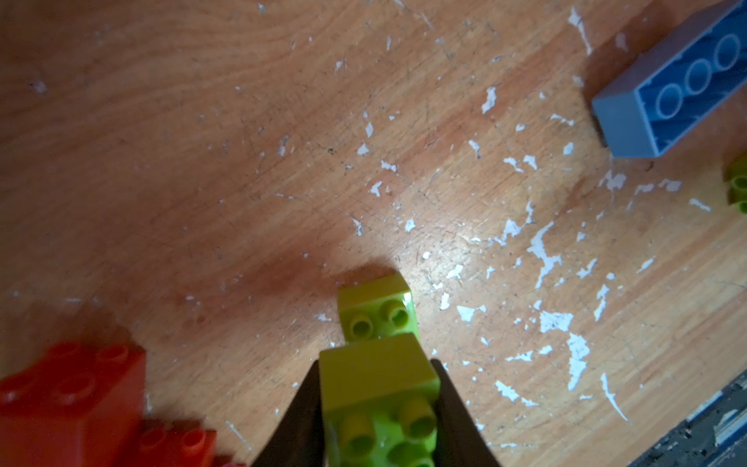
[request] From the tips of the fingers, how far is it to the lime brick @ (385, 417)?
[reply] 28 mm
